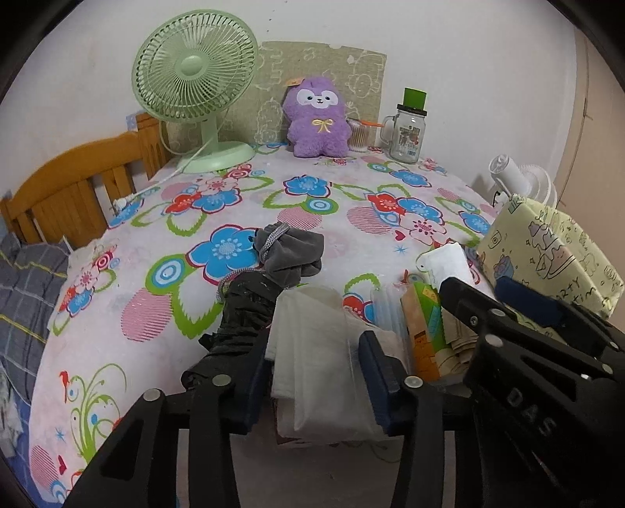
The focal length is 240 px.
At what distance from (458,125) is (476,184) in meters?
0.27

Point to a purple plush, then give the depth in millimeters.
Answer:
[316,117], 421 millimeters

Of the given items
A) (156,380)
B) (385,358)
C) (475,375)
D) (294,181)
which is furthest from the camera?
(294,181)

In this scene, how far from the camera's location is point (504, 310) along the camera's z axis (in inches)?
3.29

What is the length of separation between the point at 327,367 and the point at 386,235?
0.21 metres

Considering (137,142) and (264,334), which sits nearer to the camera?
(264,334)

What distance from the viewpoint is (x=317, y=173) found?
15.63 inches

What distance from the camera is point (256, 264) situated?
0.22 metres

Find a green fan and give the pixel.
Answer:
(195, 78)

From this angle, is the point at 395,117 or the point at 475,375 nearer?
the point at 475,375

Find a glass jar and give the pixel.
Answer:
(406,133)

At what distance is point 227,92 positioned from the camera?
29.5 cm

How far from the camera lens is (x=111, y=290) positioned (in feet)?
0.60

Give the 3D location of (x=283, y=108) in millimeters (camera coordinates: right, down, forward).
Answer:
(-72, -371, 446)

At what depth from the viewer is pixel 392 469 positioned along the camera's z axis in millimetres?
103

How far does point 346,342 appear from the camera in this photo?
10.7cm

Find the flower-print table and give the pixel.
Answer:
[313, 195]

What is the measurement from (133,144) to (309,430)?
0.68 m

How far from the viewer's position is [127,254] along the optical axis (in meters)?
0.22

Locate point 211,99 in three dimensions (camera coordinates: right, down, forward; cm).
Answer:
(-16.7, -28.2, 28.8)

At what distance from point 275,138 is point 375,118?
0.905ft
